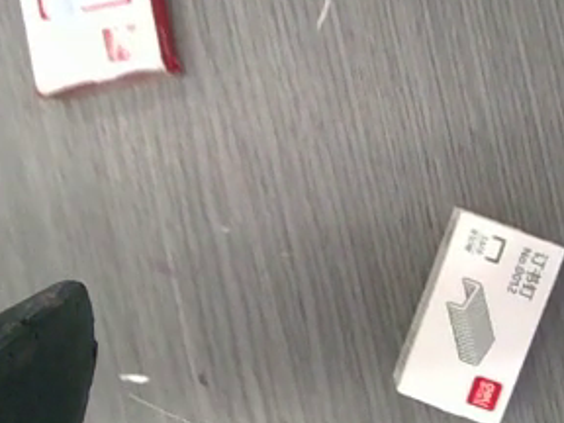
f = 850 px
what is distance of the point at (290, 312) to the camera
Answer: 255mm
distance from the point at (24, 251) to the point at (441, 318)?
Answer: 128mm
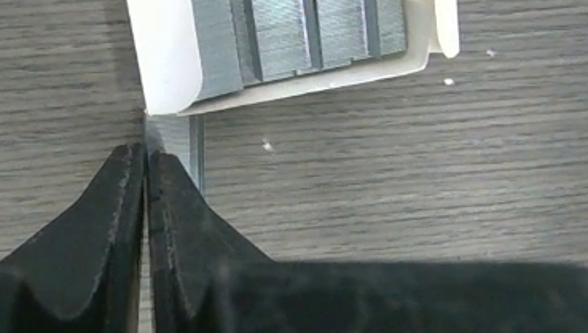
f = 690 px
what is distance of the point at (214, 37) to the camera
Answer: 132mm
distance from the point at (166, 276) to the point at (214, 37)?
Answer: 63mm
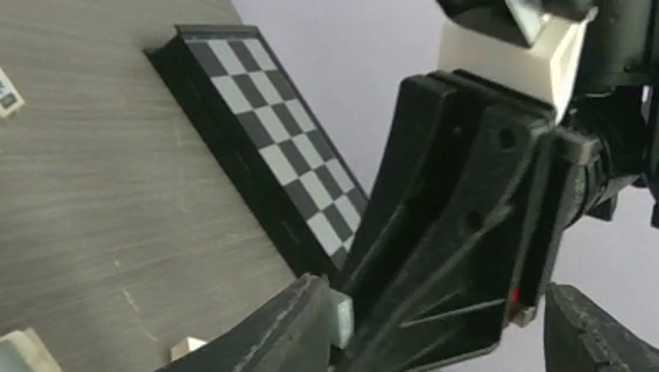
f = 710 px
what is distance of the point at (163, 208) to the camera
Answer: 529mm
distance from the point at (615, 157) to the point at (411, 219)?
Answer: 116mm
